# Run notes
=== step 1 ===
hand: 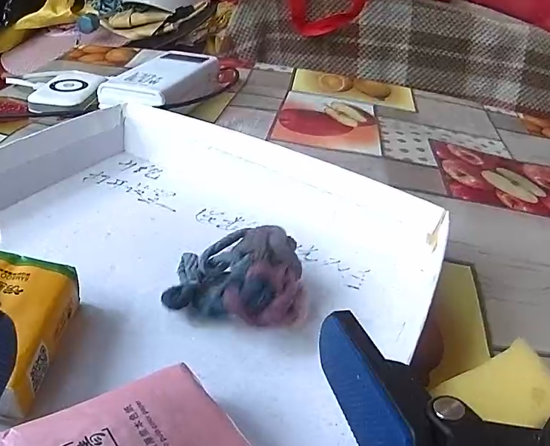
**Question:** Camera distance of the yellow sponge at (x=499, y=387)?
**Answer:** Maybe 161 millimeters.

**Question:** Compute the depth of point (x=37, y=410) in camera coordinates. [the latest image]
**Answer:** 147 millimeters or so.

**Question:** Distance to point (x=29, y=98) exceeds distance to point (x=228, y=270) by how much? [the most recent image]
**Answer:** Point (x=29, y=98) sits 182 millimeters further back.

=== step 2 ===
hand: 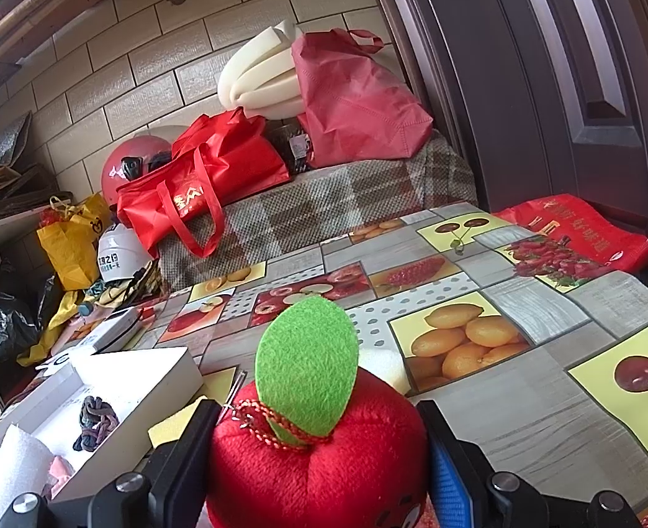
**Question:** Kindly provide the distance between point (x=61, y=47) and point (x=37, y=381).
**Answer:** Looks like 1165 millimeters.

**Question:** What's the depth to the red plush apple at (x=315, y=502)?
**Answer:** The camera is 73 millimeters from the red plush apple at (x=315, y=502).

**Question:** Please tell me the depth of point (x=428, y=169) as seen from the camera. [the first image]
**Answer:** Somewhere near 383 millimeters.

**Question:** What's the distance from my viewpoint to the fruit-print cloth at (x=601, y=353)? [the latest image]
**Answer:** 212 millimeters, roughly.

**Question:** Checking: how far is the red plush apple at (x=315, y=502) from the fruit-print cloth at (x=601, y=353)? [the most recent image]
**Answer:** I'd say 241 millimeters.

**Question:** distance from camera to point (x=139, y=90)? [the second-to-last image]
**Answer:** The depth is 364 millimeters.

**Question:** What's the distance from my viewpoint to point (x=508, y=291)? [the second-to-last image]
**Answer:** About 259 millimeters.

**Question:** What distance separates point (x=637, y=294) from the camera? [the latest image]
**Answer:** 246 millimeters, roughly.

